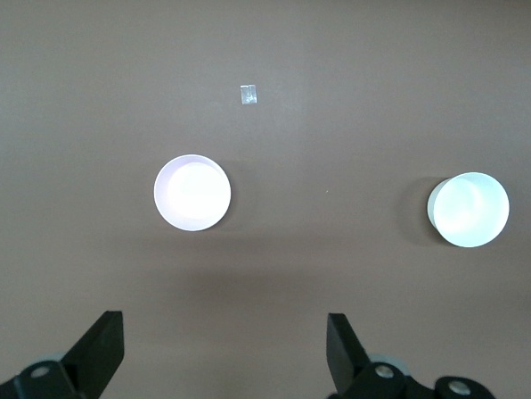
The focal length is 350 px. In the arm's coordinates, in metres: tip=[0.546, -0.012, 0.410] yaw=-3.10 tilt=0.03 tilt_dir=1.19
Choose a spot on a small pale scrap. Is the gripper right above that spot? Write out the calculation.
Small pale scrap: pixel (249, 90)
Spot straight below the gripper: (246, 197)
Error right in the picture: about 0.008 m
Error up in the picture: about 0.171 m
Picture right, in the arm's axes = (cos(yaw), sin(yaw)) = (cos(-3.10), sin(-3.10)) = (-0.999, -0.042)
Picture up, in the arm's axes = (-sin(yaw), cos(yaw)) = (0.042, -0.999)
Move = error right * picture right + error up * picture up = 0.008 * (-0.999, -0.042) + 0.171 * (0.042, -0.999) = (-0.001, -0.171) m
Target = tip + move = (0.546, -0.012) + (-0.001, -0.171) = (0.545, -0.183) m
Distance to move = sqrt((-0.001)^2 + (-0.171)^2) = 0.171 m
Lined up (within 0.02 m)? 0.171 >= 0.02, so no
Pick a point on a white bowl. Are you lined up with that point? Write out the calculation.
White bowl: pixel (191, 184)
Spot straight below the gripper: (246, 197)
Error right in the picture: about -0.088 m
Error up in the picture: about 0.025 m
Picture right, in the arm's axes = (cos(yaw), sin(yaw)) = (cos(-3.10), sin(-3.10)) = (-0.999, -0.042)
Picture up, in the arm's axes = (-sin(yaw), cos(yaw)) = (0.042, -0.999)
Move = error right * picture right + error up * picture up = -0.088 * (-0.999, -0.042) + 0.025 * (0.042, -0.999) = (0.089, -0.021) m
Target = tip + move = (0.546, -0.012) + (0.089, -0.021) = (0.635, -0.033) m
Distance to move = sqrt(0.089^2 + (-0.021)^2) = 0.091 m
Lined up (within 0.02 m)? 0.091 >= 0.02, so no
